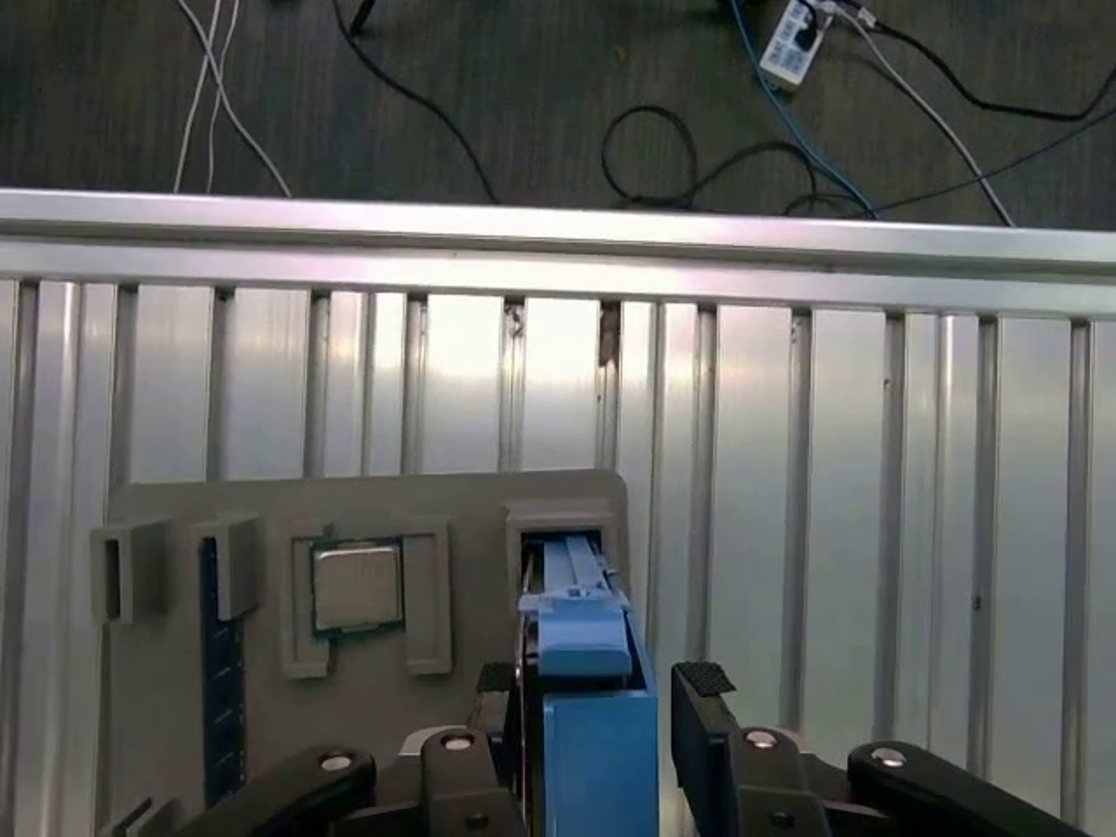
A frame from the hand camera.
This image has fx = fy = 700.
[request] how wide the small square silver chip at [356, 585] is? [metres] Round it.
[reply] 0.03 metres.
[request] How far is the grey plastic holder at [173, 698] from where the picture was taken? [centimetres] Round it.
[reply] 27 centimetres.
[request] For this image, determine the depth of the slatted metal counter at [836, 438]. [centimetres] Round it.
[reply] 29 centimetres.
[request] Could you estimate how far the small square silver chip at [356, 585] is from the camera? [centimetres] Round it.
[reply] 26 centimetres.
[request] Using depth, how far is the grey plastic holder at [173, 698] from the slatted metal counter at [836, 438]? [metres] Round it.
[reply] 0.29 metres.
